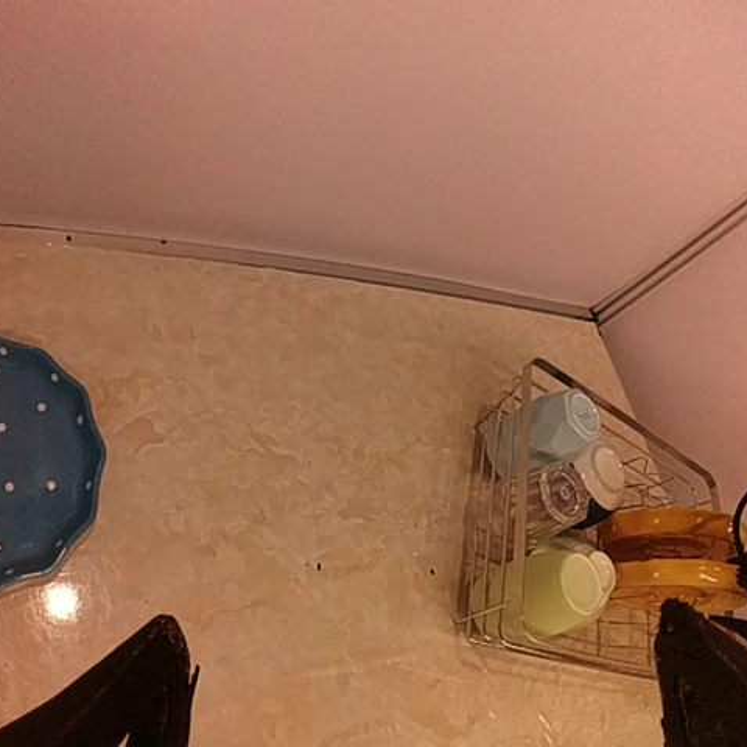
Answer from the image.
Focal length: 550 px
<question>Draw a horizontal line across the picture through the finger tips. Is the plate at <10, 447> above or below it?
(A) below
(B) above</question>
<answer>(B)</answer>
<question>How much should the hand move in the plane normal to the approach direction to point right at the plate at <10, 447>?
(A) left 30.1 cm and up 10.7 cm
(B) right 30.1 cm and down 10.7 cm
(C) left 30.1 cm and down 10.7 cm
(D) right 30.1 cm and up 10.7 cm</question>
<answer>(C)</answer>
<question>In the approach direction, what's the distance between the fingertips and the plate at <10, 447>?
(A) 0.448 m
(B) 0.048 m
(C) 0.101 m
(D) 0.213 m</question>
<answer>(D)</answer>
